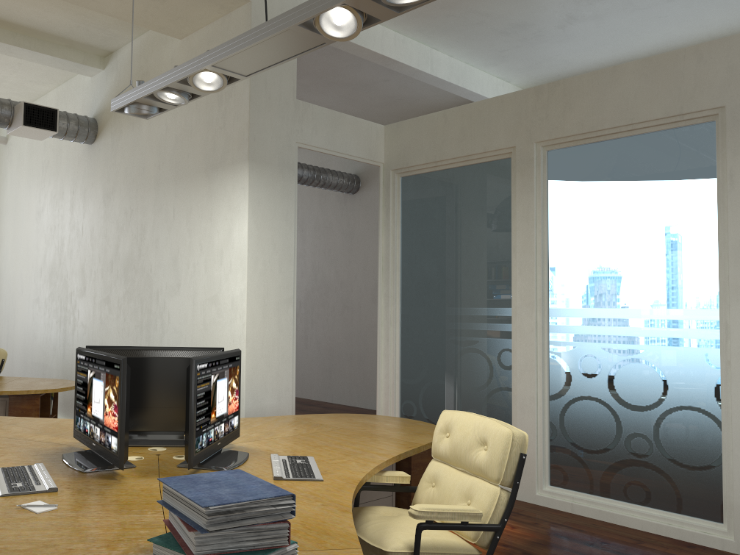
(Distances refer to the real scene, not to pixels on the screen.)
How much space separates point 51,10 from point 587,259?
5382 millimetres

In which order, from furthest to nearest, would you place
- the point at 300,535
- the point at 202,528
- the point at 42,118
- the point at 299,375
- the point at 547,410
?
the point at 299,375 → the point at 42,118 → the point at 547,410 → the point at 300,535 → the point at 202,528

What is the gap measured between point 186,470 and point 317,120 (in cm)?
385

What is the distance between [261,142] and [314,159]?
6.08 m

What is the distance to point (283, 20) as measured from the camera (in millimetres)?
3161

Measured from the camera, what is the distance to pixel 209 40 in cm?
582

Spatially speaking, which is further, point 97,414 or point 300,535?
point 97,414

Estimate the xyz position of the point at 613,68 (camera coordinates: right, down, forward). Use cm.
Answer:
(180, -158, 540)

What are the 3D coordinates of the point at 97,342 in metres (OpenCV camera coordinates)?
(-3.06, 0.74, 6.97)

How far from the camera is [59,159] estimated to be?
786 centimetres

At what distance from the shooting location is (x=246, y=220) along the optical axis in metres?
5.35

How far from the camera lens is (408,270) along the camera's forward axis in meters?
6.59

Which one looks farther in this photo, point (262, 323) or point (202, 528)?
point (262, 323)

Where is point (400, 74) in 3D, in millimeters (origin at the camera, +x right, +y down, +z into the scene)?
(349, -2488, 8227)

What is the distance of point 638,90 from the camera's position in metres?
5.28

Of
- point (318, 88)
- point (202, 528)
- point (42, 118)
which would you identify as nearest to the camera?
point (202, 528)

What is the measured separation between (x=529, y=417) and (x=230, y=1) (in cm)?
427

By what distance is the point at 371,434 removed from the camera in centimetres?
425

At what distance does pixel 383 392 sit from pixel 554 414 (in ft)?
5.41

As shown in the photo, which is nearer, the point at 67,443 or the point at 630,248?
the point at 67,443

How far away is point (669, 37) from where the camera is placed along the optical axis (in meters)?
7.55

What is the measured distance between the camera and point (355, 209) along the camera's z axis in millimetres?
10837

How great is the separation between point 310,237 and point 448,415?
26.8 ft
